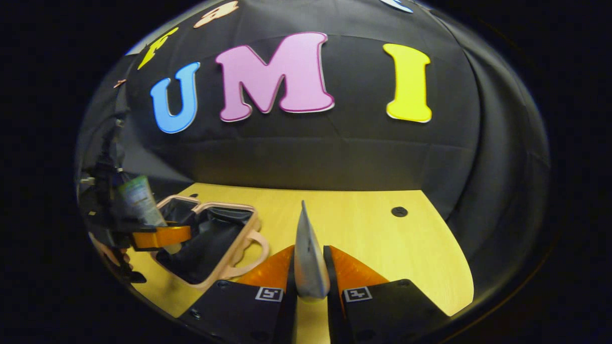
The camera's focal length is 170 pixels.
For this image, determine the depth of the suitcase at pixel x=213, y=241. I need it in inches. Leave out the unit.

13.9

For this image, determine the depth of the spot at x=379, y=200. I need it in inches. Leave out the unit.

19.6

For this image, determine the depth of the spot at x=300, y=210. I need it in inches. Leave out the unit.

19.7

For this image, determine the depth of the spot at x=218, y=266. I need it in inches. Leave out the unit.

8.7

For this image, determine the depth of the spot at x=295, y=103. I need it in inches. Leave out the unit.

16.1

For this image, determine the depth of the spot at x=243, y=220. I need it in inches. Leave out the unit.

16.3

